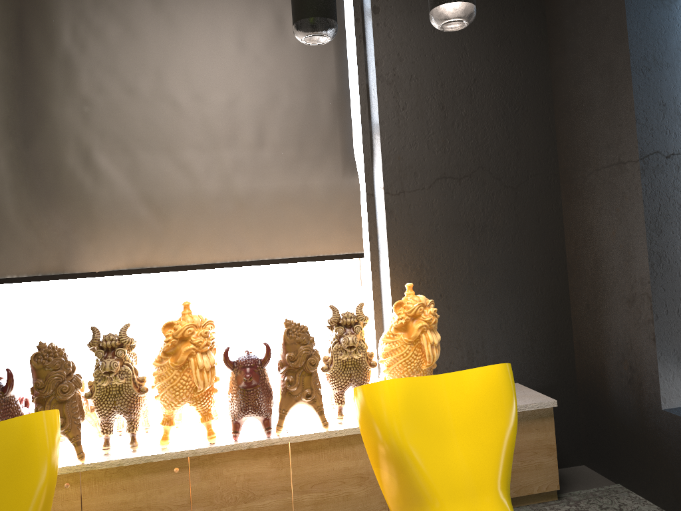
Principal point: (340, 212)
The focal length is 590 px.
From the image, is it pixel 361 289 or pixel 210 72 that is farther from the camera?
pixel 361 289

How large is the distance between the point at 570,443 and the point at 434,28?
2561mm

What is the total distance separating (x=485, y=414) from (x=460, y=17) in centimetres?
2989

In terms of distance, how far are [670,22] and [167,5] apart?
8.80ft

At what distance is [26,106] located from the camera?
314 centimetres

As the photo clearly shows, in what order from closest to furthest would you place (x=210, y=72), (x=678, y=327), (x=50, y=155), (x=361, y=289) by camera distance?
(x=678, y=327) → (x=50, y=155) → (x=210, y=72) → (x=361, y=289)

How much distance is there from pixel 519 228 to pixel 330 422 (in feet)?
5.15

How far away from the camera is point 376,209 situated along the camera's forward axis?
3.48 metres

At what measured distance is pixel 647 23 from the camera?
9.65ft

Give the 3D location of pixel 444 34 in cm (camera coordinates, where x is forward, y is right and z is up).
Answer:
(345, 61, 104)

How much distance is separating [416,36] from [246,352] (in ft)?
6.60

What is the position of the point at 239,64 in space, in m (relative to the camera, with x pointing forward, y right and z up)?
(3.41, -0.59, 0.86)

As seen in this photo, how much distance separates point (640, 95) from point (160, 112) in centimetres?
252

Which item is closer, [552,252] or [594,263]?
[594,263]

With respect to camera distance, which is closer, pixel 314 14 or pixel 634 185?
pixel 314 14

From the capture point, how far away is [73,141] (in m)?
3.17

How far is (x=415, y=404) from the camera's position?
7.09 ft

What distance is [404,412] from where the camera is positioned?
212 cm

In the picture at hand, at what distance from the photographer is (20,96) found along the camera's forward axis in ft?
10.3

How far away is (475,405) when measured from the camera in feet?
7.33

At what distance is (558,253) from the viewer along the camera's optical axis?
3.52m

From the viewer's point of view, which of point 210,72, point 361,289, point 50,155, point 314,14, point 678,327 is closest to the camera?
point 314,14

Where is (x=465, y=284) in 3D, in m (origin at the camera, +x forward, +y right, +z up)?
(3.38, 0.72, -0.41)
